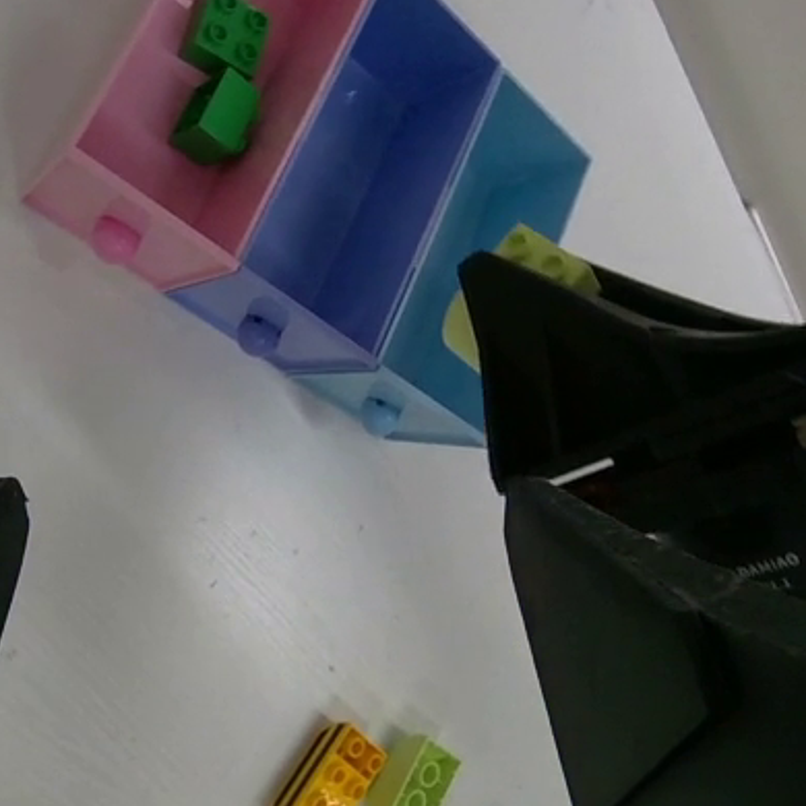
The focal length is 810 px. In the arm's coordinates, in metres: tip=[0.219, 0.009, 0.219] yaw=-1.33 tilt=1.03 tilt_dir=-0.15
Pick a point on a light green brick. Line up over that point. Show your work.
Light green brick: pixel (412, 788)
Spot straight below the gripper: (3, 460)
Gap right in the picture ~ 0.204 m
Gap up in the picture ~ -0.179 m
Picture right, in the arm's axes = (cos(yaw), sin(yaw)) = (cos(-1.33), sin(-1.33)) = (0.238, -0.971)
Picture up, in the arm's axes = (-sin(yaw), cos(yaw)) = (0.971, 0.238)
Move = gap right * picture right + gap up * picture up = 0.204 * (0.238, -0.971) + (-0.179) * (0.971, 0.238) = (-0.125, -0.241) m
Target = tip + move = (0.219, 0.009) + (-0.125, -0.241) = (0.094, -0.232) m
Length of the move = sqrt((-0.125)**2 + (-0.241)**2) = 0.271 m
Lined up before moving (within 0.02 m)? 0.271 >= 0.02, so no
